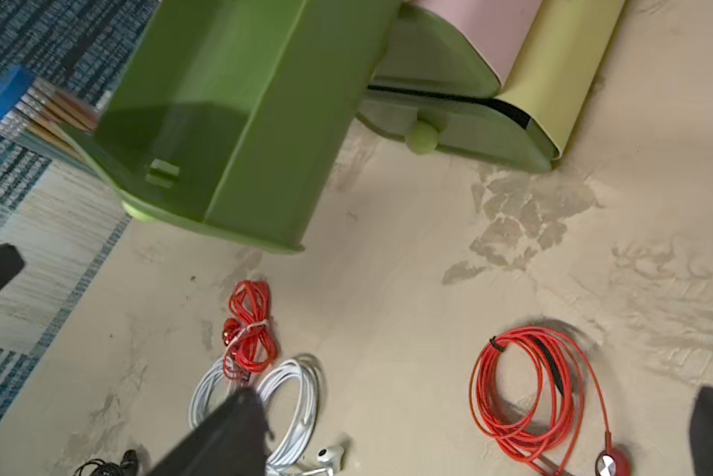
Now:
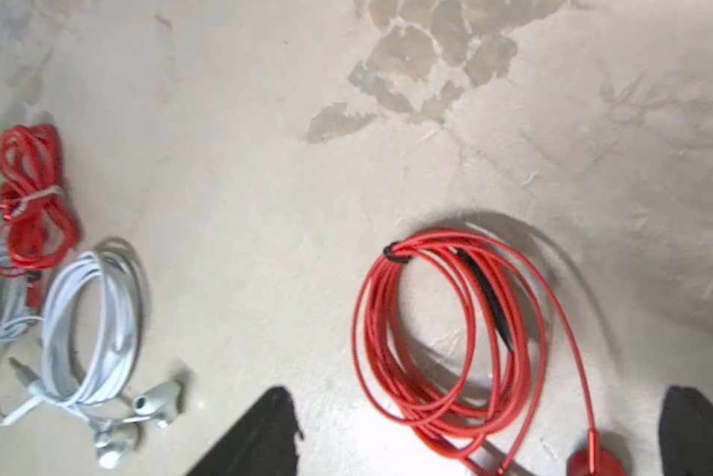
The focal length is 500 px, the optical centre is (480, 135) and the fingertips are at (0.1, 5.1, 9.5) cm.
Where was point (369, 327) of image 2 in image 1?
[478, 387]
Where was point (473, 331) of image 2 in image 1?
[541, 386]
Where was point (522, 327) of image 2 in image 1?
[570, 383]
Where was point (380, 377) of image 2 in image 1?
[483, 416]
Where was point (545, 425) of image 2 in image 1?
[583, 443]
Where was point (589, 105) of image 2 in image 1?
[605, 258]
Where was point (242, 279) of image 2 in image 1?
[392, 373]
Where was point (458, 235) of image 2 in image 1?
[533, 329]
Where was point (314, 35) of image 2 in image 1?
[450, 223]
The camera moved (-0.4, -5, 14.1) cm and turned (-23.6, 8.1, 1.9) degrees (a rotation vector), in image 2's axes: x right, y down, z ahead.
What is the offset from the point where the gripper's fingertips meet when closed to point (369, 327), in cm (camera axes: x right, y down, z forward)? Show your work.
Match in image 1: (478, 387)
Lens distortion: small, but non-square pixels can throw off triangulation
Depth by eye ≈ 16.9 cm
Right of the camera ≈ -3.8 cm
Down from the camera ≈ 6.0 cm
From the fingertips = (right, down, depth) - fingertips = (-3.8, 6.0, 16.9) - (0.1, 5.1, 9.5) = (-3.9, 0.9, 7.4) cm
Between the fingers? no
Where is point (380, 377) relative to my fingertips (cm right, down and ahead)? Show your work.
Match in image 1: (483, 416)
Lens distortion: small
Without the rotation = (483, 416) rotated by (23.6, -8.1, -1.9) degrees = (420, 187)
Disparity in y = 187 - 377 = -190 px
Pixels from centre = 187 - 135 = 52 px
Depth = (focal length × move down - pixels from centre × move ahead) / disparity = (500 × (-5) - 52 × 14.1) / (-190) = (-2500 - 733.2) / (-190) = -3233.2 / (-190) = 17.0 cm
Right of the camera ≈ -3.4 cm
Down from the camera ≈ 7.7 cm
From the fingertips = (right, down, depth) - fingertips = (-3.4, 7.7, 17.0) - (0.1, 5.1, 9.5) = (-3.5, 2.6, 7.5) cm
Between the fingers? no
